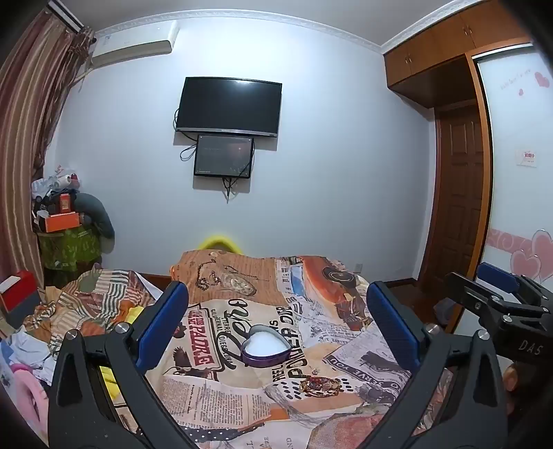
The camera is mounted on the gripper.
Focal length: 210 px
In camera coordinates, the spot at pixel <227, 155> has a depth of 54 in.
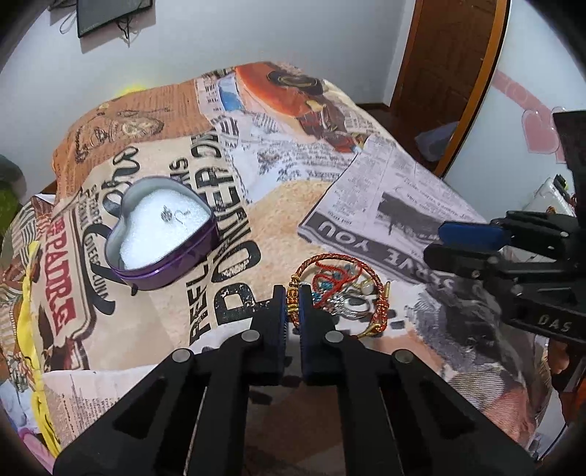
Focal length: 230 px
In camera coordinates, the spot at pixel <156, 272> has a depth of 6 in.
